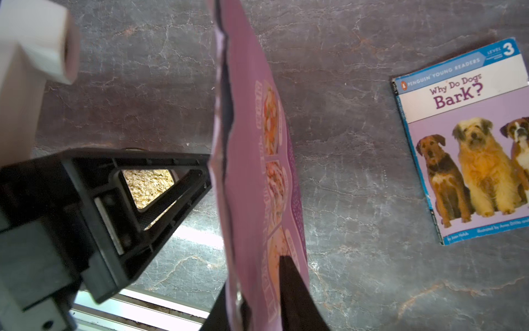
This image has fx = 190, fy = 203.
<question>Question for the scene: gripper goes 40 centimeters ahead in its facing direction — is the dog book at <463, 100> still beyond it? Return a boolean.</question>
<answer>false</answer>
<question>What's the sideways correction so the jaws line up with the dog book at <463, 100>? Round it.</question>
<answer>28 centimeters right</answer>
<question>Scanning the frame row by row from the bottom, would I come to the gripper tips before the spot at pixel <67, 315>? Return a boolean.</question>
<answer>false</answer>
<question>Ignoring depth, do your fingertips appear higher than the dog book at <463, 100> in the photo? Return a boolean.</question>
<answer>false</answer>
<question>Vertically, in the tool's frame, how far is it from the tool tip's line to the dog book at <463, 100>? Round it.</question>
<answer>4 centimeters up</answer>
